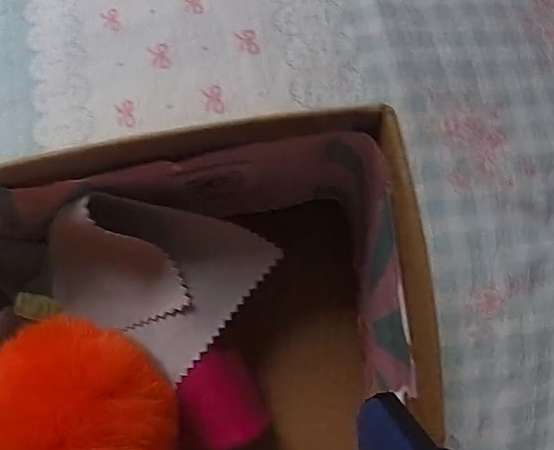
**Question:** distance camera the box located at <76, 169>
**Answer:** About 14.0 cm from the camera.

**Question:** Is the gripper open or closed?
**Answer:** Can't tell from this view

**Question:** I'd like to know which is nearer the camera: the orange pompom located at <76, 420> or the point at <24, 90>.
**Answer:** Should be the orange pompom located at <76, 420>.

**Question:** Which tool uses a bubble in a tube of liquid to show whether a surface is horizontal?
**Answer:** A spirit level does this.

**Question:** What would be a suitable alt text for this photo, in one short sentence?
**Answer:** An orange pompom, a zigzag-edged grey cloth and a bright pink object sit in an open cardboard box on a patterned cloth.

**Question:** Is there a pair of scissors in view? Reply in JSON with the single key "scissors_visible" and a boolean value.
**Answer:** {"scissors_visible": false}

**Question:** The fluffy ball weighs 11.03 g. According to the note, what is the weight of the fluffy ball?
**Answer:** 11.03 g

